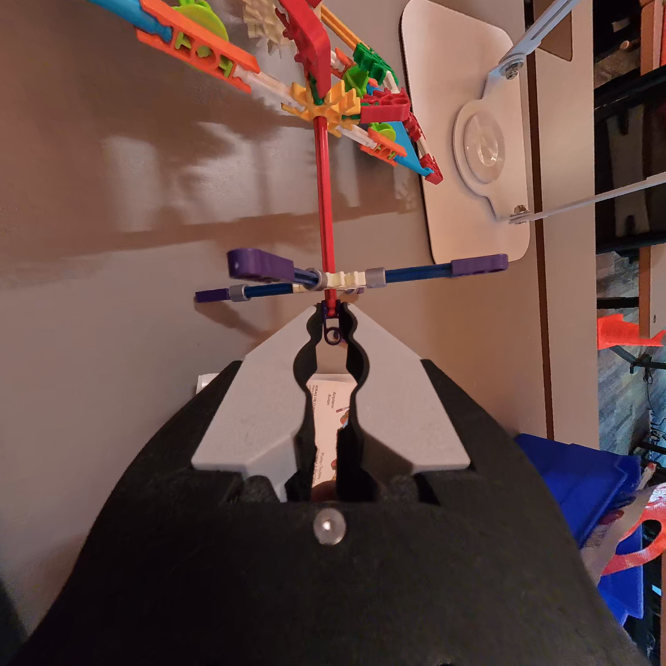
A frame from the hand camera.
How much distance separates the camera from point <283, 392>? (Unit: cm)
8.2
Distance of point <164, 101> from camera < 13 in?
yes
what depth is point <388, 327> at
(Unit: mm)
238
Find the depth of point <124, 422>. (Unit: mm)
151
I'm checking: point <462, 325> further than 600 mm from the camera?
no
